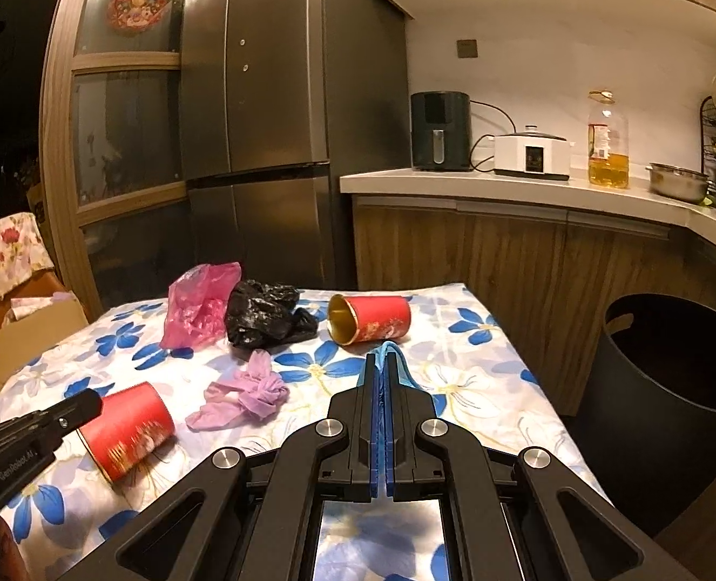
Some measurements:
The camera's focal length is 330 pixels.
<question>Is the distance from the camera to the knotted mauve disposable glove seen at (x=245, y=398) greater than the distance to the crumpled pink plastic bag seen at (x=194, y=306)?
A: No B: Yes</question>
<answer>A: No</answer>
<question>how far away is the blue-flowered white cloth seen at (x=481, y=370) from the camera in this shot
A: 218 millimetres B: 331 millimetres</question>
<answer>B: 331 millimetres</answer>
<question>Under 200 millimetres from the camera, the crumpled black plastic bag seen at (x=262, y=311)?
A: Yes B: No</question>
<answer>B: No</answer>
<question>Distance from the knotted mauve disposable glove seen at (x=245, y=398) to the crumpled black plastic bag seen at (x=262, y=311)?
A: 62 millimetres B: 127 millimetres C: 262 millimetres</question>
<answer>B: 127 millimetres</answer>
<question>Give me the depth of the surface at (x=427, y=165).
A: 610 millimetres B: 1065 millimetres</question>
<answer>B: 1065 millimetres</answer>
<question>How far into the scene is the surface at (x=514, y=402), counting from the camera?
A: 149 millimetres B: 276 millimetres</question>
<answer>B: 276 millimetres</answer>
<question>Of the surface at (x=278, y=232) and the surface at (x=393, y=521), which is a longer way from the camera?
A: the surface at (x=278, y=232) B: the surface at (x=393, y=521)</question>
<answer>A: the surface at (x=278, y=232)</answer>
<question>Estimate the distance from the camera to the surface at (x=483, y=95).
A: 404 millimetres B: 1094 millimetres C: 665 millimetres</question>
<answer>B: 1094 millimetres</answer>
